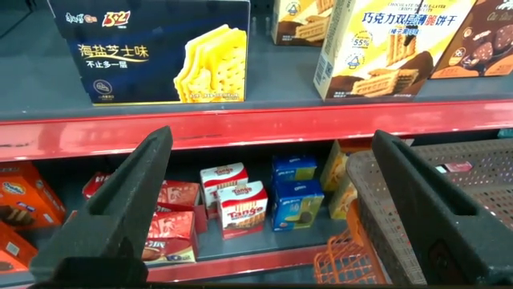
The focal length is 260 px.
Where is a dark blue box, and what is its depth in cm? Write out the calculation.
Location: (152, 48)
Opposite edges: (70, 52), (247, 52)
Span in pixels = 247 - 70 = 177 px
Actual span ≈ 16.2 cm
Depth = focal length × actual span / span in pixels = 260 × 16.2 / 177 = 23.8 cm
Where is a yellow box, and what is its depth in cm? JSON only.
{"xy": [385, 44], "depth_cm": 25.9}
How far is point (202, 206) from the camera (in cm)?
59.0
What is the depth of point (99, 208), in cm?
7.6
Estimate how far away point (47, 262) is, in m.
0.060
